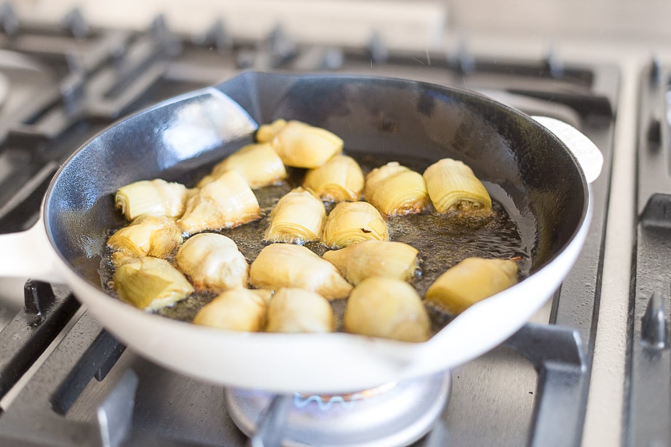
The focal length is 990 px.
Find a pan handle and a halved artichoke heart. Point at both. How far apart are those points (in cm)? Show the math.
Pan handle: pixel (576, 146), depth ≈ 50.3 cm
Halved artichoke heart: pixel (297, 271), depth ≈ 45.7 cm
Gap in the image plane ≈ 15.3 cm
Depth gap = 50.3 - 45.7 = 4.6 cm
Distance = √(gap in the image plane² + depth gap²) = √(15.3² + 4.6²) = 16.0 cm
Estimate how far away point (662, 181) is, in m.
0.550
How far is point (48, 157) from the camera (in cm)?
61.8
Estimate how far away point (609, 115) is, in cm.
62.7
